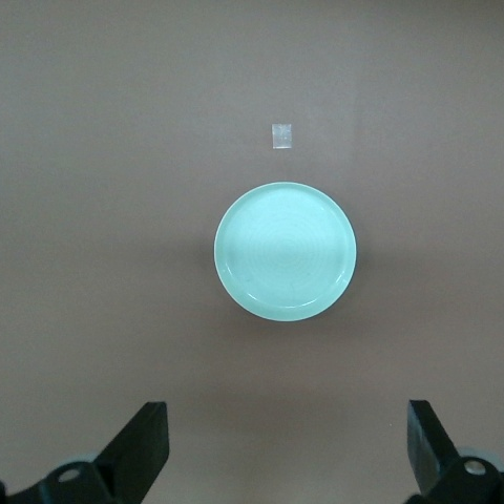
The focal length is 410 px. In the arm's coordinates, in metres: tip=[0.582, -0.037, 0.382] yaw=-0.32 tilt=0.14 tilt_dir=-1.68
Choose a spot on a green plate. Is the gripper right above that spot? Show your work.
Green plate: pixel (286, 251)
Spot straight below the gripper: (297, 239)
Gap right in the image ≈ -0.016 m
Gap up in the image ≈ -0.016 m
Image right, in the arm's axes = (cos(yaw), sin(yaw)) = (cos(-0.32), sin(-0.32)) = (0.949, -0.315)
Image up, in the arm's axes = (-sin(yaw), cos(yaw)) = (0.315, 0.949)
Move = gap right · image right + gap up · image up = -0.016 · (0.949, -0.315) + (-0.016) · (0.315, 0.949) = (-0.020, -0.010) m
Goal = tip + move = (0.582, -0.037) + (-0.020, -0.010) = (0.562, -0.047) m
Length of the move = √((-0.020)² + (-0.010)²) = 0.022 m
Lined up (within 0.02 m)? 0.022 ≥ 0.02, so no
